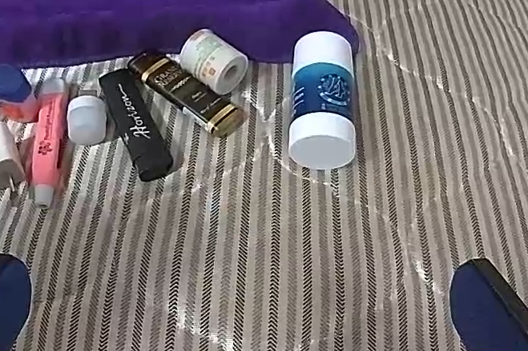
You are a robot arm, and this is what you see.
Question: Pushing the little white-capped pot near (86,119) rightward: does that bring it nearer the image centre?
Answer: Yes.

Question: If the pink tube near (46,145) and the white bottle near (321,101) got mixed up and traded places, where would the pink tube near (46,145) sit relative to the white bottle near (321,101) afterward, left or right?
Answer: Right.

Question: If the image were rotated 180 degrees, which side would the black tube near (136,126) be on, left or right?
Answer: Right.

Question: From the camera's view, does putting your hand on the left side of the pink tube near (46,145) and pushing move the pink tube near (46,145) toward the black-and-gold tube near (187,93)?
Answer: Yes.

